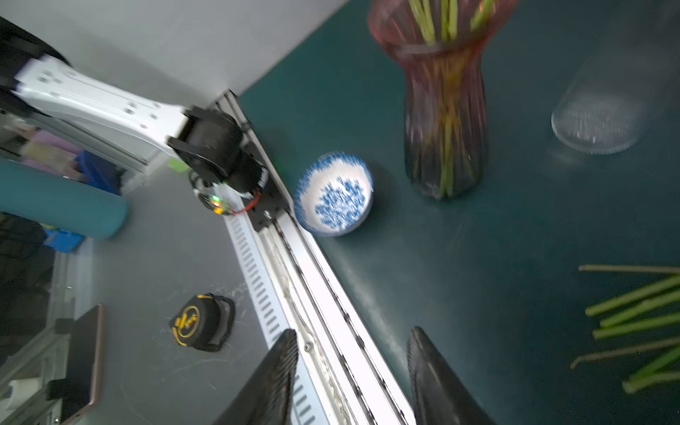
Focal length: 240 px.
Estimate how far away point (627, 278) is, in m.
0.242
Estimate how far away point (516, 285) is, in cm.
27.2
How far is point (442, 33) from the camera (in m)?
0.217
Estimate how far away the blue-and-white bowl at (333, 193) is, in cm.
34.3
